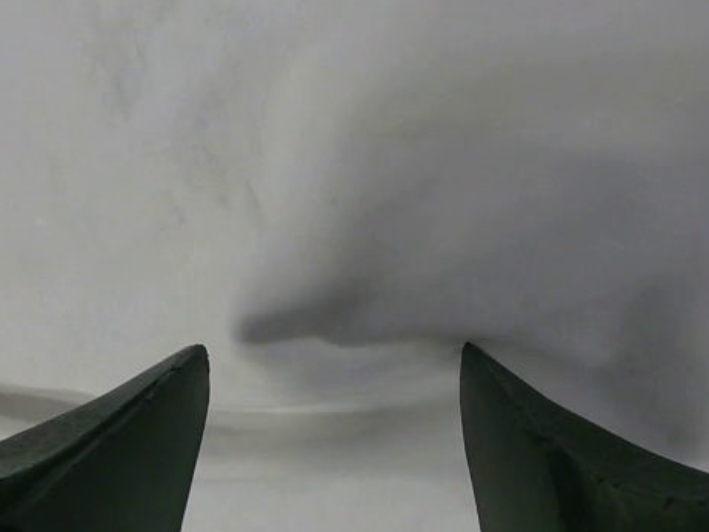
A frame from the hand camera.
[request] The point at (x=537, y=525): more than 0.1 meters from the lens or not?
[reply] No.
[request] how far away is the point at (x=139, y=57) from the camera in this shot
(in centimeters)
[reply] 14.4 centimeters from the camera.
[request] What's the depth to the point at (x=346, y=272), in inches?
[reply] It's 5.9 inches away.
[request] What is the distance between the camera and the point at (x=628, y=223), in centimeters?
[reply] Looks like 12.2 centimeters.
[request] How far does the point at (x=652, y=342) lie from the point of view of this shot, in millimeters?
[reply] It's roughly 131 millimeters from the lens.
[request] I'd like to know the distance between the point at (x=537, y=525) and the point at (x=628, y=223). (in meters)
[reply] About 0.066 meters, straight-line.
